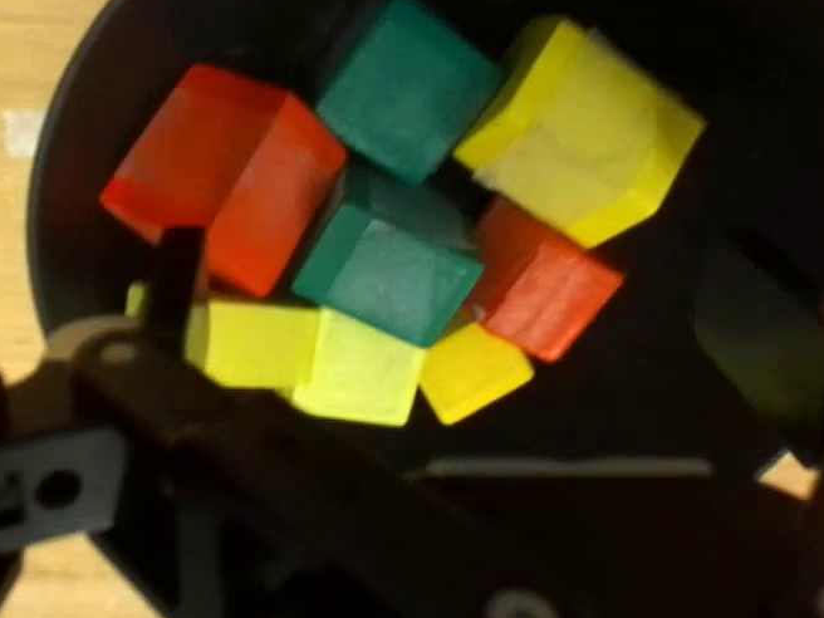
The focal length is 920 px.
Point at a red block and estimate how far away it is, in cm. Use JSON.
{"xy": [236, 157], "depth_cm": 19.6}
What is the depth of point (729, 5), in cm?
19.0
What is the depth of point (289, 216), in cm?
20.2
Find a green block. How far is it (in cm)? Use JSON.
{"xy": [410, 86], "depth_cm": 20.3}
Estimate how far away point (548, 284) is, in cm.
21.3
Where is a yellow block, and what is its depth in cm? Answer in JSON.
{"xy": [476, 364], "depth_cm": 22.4}
